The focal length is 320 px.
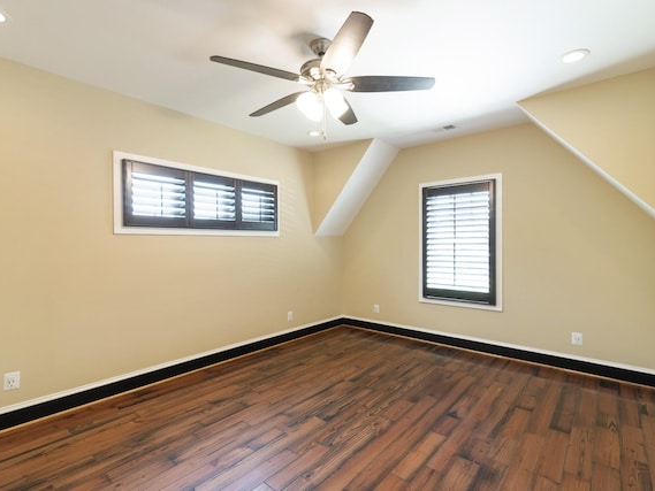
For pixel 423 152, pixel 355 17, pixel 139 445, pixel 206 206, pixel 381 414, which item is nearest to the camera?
pixel 355 17

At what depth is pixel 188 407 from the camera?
8.76 ft

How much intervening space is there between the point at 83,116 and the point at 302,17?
2.06 metres

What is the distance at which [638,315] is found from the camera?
9.96 ft

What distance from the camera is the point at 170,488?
5.85 ft

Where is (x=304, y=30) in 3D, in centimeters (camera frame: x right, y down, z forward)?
(-15, -135, 202)

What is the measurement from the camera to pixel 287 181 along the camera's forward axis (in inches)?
174

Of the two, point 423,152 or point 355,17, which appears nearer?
point 355,17

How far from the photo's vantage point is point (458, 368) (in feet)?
11.4

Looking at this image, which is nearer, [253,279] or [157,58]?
[157,58]

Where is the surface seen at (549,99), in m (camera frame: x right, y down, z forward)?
(1.97, -1.30, 2.88)

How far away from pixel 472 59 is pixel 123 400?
3.91 meters

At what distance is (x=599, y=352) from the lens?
10.5 feet

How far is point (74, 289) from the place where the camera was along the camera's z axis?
2.62 metres

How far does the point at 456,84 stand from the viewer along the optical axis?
273cm

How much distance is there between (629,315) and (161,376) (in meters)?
4.52

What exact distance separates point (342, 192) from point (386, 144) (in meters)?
0.87

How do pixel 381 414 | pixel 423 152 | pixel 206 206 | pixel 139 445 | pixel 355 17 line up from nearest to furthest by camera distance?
pixel 355 17, pixel 139 445, pixel 381 414, pixel 206 206, pixel 423 152

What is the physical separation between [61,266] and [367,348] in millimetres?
3278

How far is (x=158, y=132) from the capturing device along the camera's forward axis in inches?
124

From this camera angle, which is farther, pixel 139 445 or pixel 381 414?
pixel 381 414

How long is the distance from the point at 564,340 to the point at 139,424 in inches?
159

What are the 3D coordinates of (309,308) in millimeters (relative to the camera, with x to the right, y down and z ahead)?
(-276, 937, 4783)
